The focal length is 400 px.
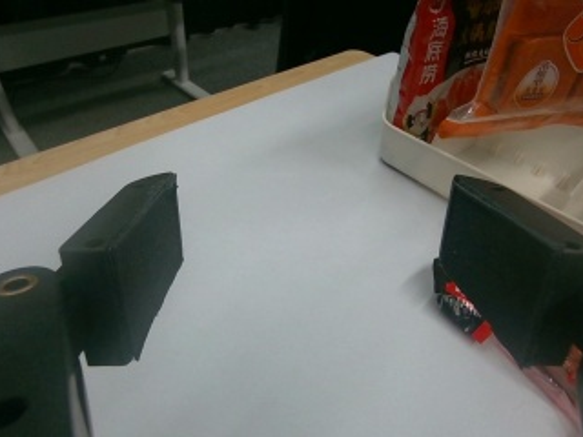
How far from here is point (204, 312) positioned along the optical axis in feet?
0.91

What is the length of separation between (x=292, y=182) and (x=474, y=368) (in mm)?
224

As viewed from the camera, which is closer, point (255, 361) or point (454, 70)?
point (255, 361)

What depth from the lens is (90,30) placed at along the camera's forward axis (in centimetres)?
155.4

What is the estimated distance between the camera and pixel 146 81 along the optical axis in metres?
1.97

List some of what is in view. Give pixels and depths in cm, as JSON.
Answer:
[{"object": "bag", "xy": [540, 62], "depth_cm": 31.4}, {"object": "tray", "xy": [558, 172], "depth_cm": 42.0}]

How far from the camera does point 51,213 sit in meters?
0.33

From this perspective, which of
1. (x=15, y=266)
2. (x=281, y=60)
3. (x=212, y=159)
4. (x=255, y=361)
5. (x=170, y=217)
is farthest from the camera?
(x=281, y=60)

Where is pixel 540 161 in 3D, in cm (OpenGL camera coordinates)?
(27.0, 6.2, -42.9)

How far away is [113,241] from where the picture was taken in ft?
0.23

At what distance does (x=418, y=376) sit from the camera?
25.8 cm

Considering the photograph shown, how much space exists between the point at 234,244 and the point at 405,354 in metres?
0.15

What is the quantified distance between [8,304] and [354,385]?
22.5cm

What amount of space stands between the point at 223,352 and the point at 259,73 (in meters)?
2.06

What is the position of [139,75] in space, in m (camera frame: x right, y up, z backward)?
(-0.781, 0.734, -2.016)

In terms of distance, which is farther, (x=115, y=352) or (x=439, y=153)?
(x=439, y=153)

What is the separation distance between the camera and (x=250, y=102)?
1.681ft

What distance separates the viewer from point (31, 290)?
0.216 feet
